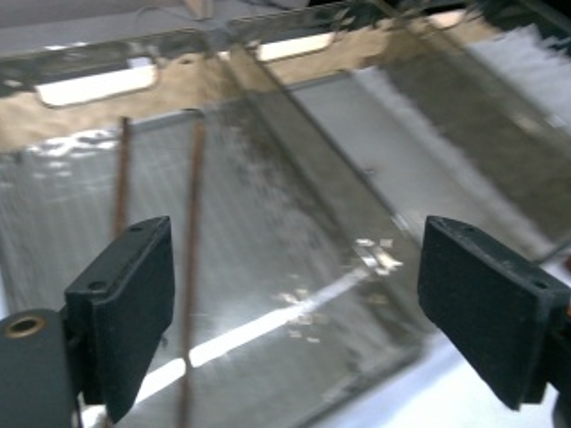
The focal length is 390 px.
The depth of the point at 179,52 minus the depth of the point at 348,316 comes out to 4.2 cm.
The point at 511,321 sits 7.4 cm from the camera.
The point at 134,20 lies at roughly 156.6 cm from the camera.
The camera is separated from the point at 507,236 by 31.9 cm.
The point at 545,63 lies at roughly 42.4 cm from the camera.
